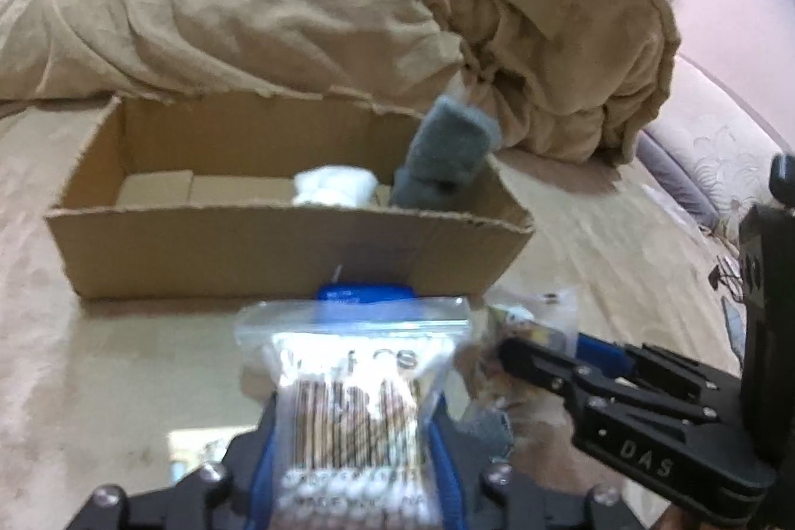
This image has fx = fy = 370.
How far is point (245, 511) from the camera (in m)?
0.068
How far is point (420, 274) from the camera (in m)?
0.198
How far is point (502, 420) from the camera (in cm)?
14.2
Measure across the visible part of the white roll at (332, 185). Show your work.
Physical size: about 5.3 cm
Endpoints: (293, 185), (377, 187)
Size in the image = sqrt((377 - 293)^2 + (187 - 185)^2) = 84 px
